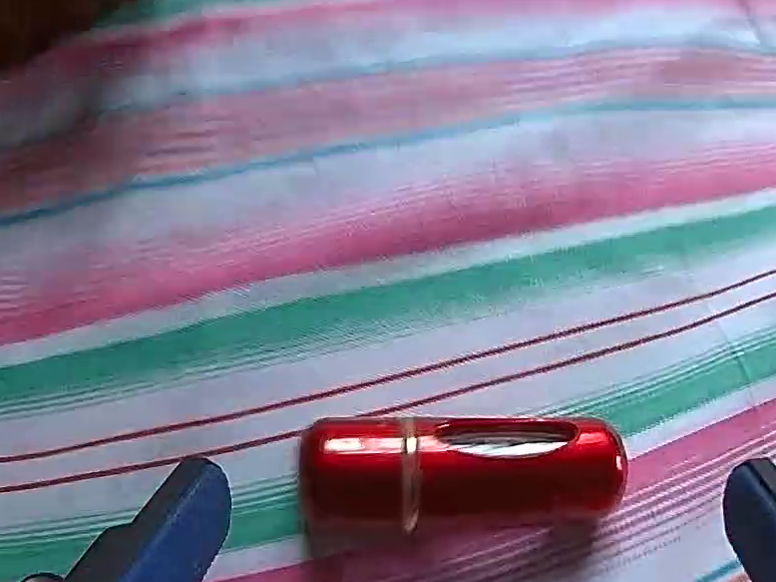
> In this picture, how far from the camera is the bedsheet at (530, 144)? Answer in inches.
7.5
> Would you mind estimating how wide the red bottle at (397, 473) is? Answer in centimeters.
2.2
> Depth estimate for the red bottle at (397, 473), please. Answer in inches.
4.6
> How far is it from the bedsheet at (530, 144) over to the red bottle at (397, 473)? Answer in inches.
4.5
